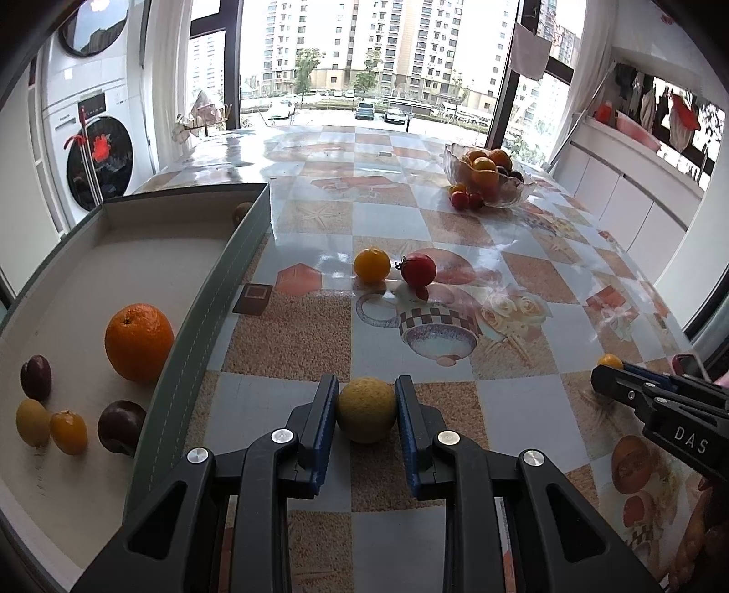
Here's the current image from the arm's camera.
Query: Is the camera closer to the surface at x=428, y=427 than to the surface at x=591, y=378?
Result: Yes.
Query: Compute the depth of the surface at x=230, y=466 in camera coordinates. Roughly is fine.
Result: 64 mm.
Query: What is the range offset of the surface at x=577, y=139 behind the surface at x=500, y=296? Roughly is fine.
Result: 990 mm.
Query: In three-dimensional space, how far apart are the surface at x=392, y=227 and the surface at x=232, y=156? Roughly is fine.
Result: 313 mm.
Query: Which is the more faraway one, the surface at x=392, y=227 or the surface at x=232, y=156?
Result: The surface at x=232, y=156.
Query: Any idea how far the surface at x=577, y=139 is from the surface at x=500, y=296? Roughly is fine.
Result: 1951 mm.
